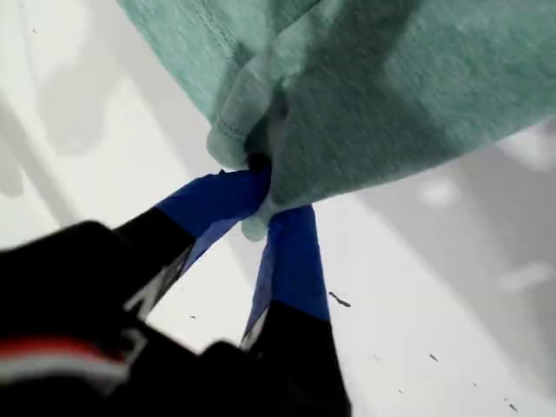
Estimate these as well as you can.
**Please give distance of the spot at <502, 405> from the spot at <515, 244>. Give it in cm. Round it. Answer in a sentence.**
I get 8 centimetres.

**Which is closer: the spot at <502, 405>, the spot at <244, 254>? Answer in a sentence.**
The spot at <502, 405> is in front.

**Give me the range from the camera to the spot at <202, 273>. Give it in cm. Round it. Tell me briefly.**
Approximately 24 centimetres.

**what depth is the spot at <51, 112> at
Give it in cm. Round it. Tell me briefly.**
Maybe 23 centimetres.

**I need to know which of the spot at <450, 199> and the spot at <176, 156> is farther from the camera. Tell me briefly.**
Looks like the spot at <176, 156>.

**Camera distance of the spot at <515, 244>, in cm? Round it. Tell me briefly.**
Maybe 13 centimetres.

